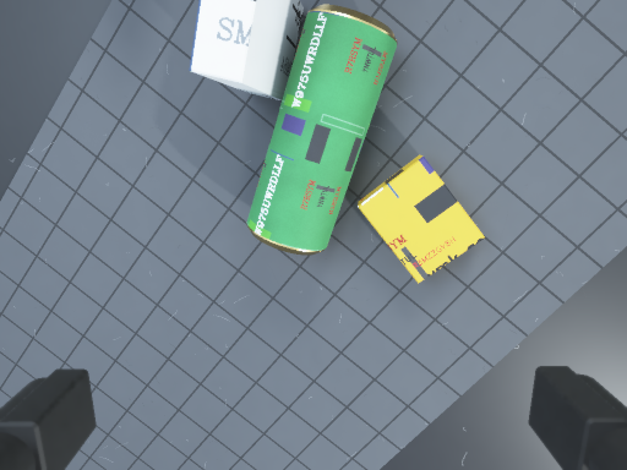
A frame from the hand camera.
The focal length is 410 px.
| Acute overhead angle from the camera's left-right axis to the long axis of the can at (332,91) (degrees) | 72 |
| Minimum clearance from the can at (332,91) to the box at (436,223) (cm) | 1.0 |
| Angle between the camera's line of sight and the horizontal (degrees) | 75 |
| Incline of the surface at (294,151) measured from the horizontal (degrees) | 16 |
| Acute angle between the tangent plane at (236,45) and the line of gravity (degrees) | 90 |
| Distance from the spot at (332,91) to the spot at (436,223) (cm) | 10.2 |
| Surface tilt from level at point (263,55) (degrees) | 90 |
